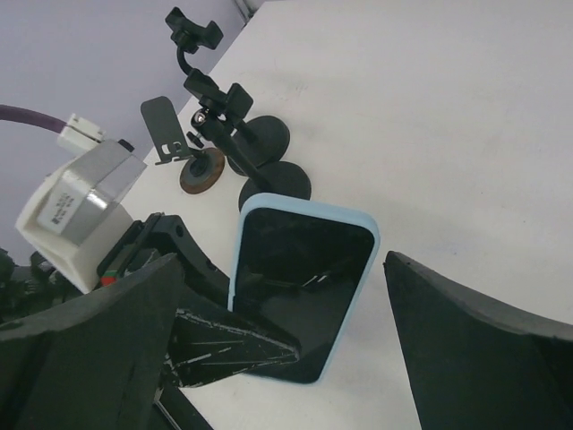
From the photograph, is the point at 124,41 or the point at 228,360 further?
the point at 124,41

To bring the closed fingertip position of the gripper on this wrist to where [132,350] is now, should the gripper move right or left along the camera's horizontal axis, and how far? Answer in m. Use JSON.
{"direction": "left", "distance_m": 0.044}

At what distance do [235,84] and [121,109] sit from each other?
0.493 meters

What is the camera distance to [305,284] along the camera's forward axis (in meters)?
0.200

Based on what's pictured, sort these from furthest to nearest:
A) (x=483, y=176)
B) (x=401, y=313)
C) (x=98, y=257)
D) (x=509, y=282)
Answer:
(x=483, y=176) > (x=509, y=282) > (x=98, y=257) > (x=401, y=313)

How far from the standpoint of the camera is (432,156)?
428 mm

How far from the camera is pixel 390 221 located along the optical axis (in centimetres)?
41.3

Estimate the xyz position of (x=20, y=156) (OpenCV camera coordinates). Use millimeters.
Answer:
(-486, -115, 629)

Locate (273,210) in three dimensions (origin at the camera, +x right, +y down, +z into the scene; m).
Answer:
(-0.007, -0.005, 0.174)

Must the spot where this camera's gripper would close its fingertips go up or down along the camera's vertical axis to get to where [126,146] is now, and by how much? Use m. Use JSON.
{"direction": "up", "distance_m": 0.056}

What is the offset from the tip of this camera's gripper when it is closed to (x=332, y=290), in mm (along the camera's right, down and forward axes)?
(27, 23, 51)

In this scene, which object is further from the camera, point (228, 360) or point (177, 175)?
point (177, 175)

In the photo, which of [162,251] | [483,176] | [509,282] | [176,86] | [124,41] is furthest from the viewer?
[176,86]

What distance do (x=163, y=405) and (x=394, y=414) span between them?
0.934ft

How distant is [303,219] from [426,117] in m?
0.358

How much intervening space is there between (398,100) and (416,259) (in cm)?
23.9

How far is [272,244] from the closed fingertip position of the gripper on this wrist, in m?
0.037

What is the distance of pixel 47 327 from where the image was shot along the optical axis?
75mm

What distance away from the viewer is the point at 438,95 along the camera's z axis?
1.525ft

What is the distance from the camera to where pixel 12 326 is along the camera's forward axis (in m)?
0.077

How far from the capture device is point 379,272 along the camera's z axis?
0.391 metres

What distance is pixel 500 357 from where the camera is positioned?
0.227 feet

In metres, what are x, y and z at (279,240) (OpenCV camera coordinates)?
(-0.004, 0.011, 0.184)

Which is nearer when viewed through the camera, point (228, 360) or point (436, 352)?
point (436, 352)

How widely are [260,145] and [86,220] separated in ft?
1.354

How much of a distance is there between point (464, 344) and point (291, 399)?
1.088 ft

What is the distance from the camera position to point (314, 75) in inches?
23.55
